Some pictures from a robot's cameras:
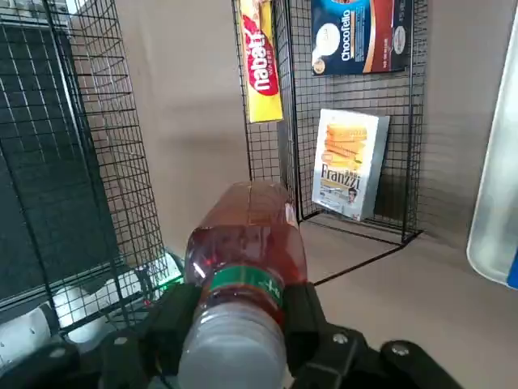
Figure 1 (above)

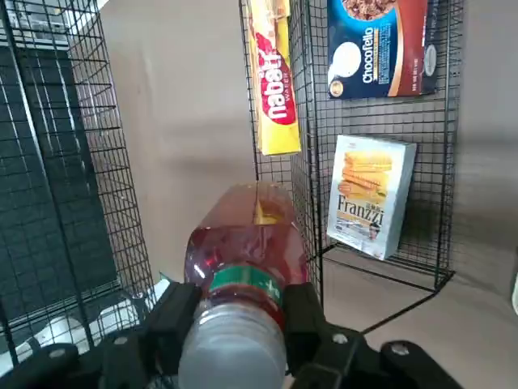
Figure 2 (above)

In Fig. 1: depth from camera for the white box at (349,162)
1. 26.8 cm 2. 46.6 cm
2. 46.6 cm
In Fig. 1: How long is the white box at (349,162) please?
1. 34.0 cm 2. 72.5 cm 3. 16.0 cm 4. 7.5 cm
3. 16.0 cm
